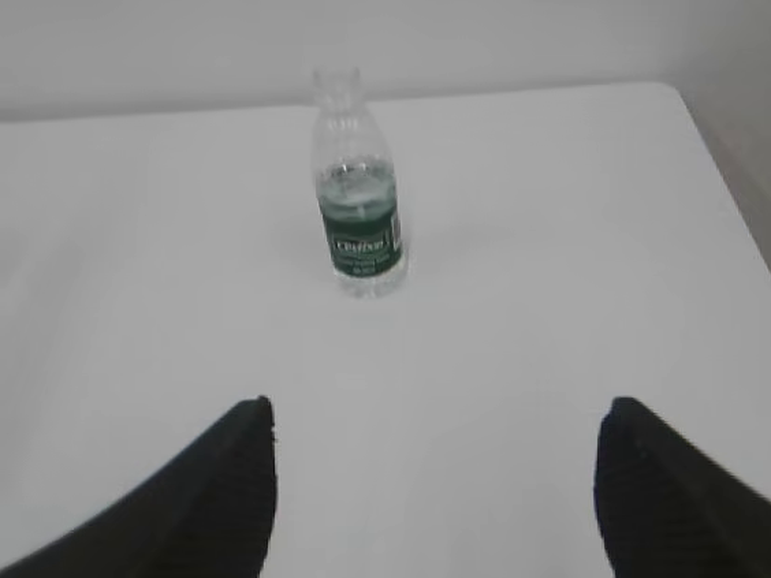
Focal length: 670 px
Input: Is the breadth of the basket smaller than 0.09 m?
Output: I can't tell, because I don't see any basket.
